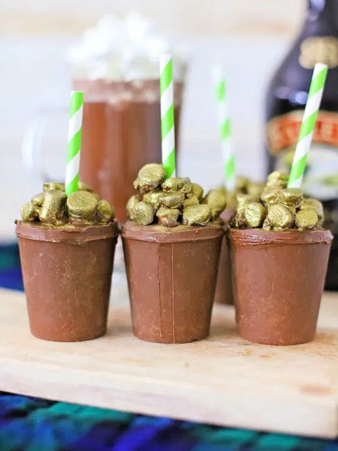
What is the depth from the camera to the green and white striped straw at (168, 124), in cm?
32.0
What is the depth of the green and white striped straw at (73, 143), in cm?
31.4
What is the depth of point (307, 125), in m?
0.313
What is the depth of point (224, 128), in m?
0.401
